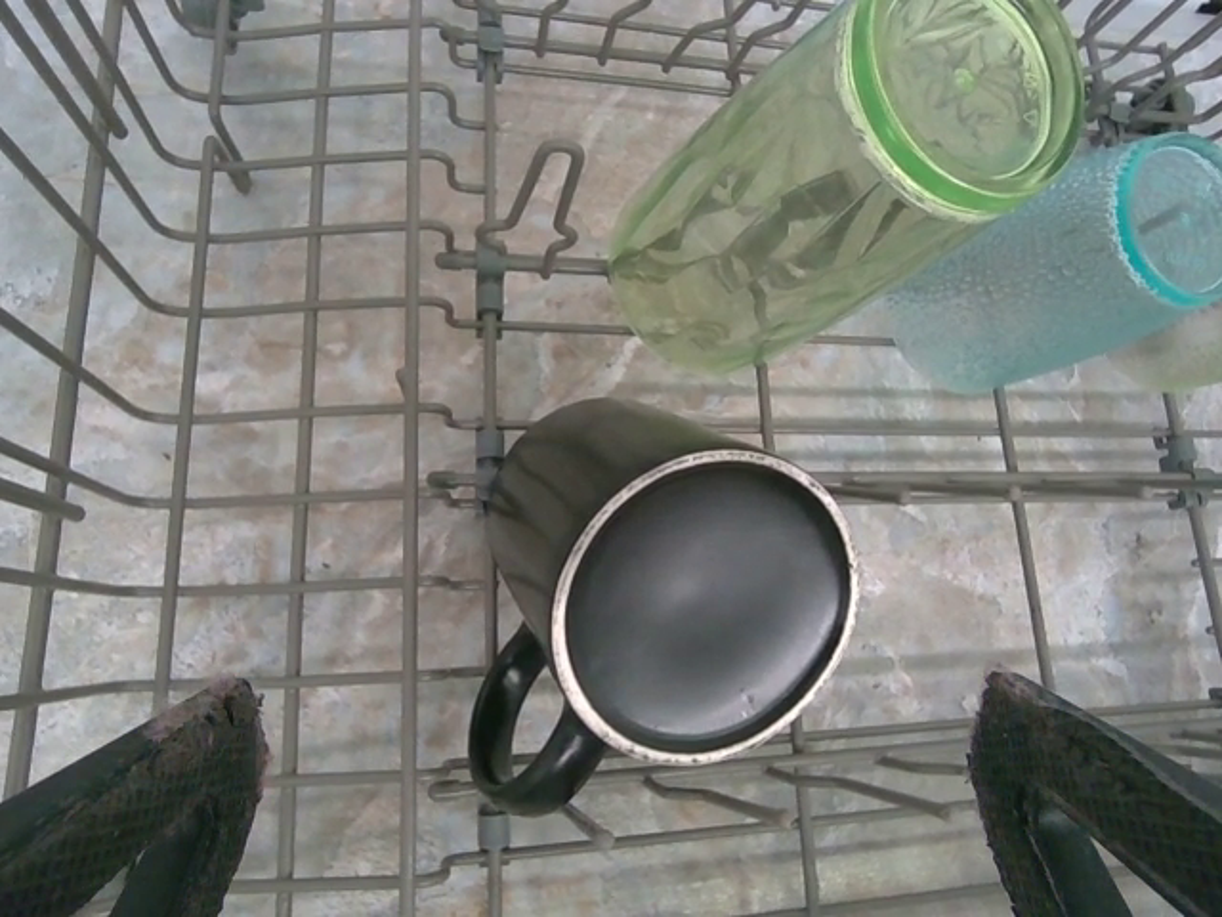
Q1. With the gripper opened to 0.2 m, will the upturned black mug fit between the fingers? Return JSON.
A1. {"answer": true}

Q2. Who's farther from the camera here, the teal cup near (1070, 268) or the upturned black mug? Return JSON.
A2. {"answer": "teal cup"}

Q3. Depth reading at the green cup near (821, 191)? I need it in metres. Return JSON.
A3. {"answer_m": 0.179}

